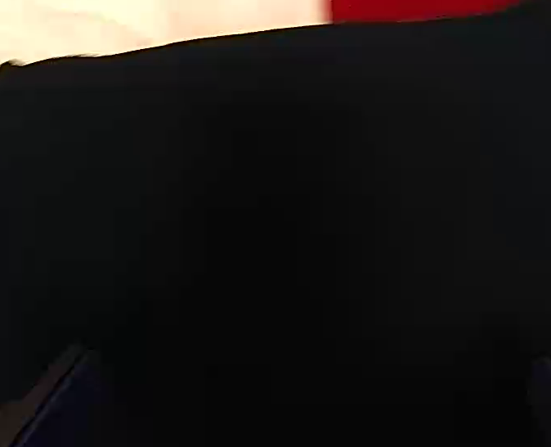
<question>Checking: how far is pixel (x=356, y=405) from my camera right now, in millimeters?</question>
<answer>approx. 124 millimeters</answer>
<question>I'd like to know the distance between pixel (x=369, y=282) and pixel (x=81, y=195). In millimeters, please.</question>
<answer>approx. 86 millimeters</answer>
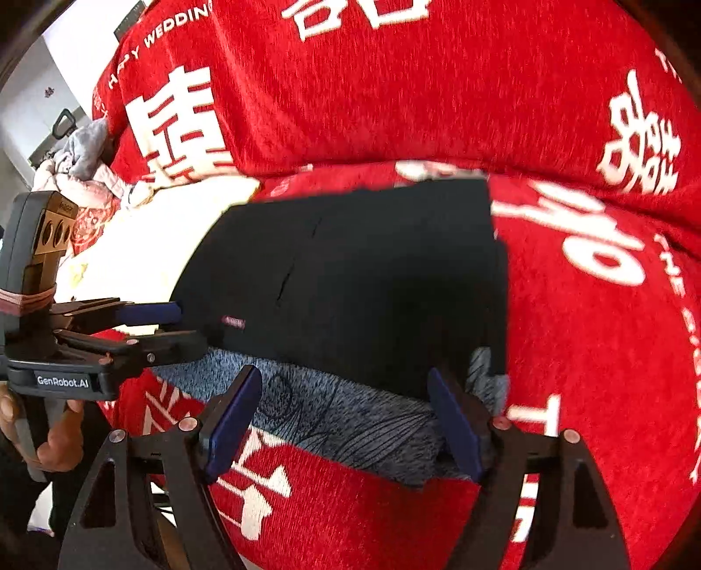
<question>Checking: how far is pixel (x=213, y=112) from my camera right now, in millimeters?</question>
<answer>approx. 384 millimeters</answer>
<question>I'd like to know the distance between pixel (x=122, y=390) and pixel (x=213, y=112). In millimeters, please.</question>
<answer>approx. 498 millimeters</answer>
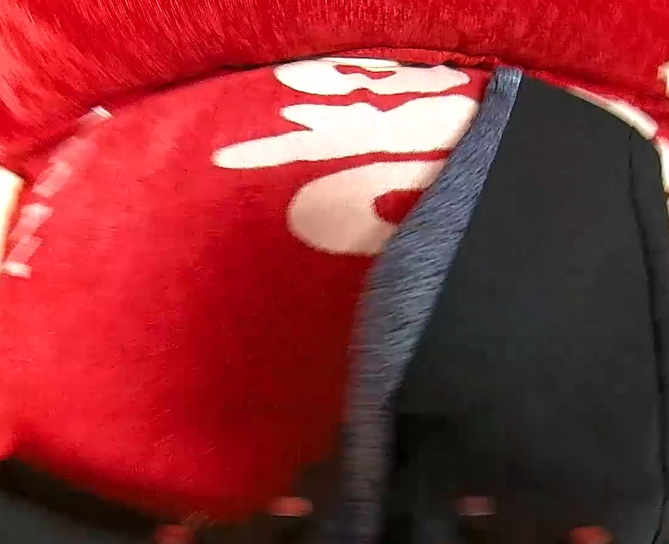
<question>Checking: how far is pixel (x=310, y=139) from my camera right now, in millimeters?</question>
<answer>approx. 226 millimeters</answer>
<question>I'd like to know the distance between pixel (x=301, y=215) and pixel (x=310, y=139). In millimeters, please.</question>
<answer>approx. 60 millimeters</answer>
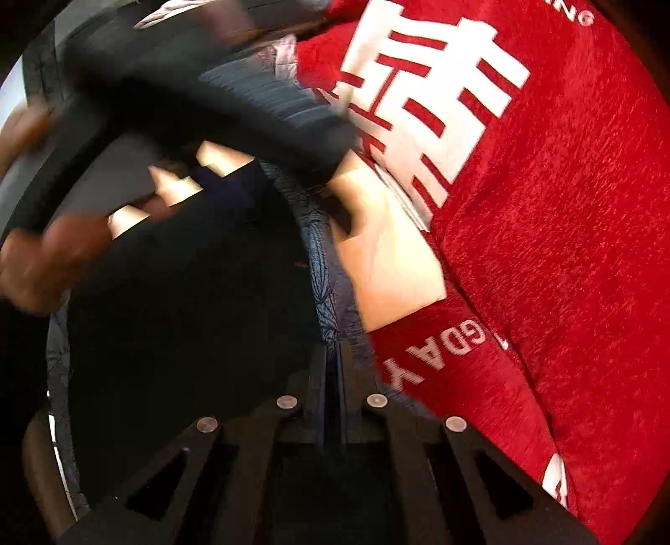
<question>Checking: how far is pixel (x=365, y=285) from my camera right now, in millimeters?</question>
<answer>approx. 263 millimeters</answer>
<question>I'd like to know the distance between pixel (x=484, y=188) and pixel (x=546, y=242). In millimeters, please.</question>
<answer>approx. 92 millimeters</answer>
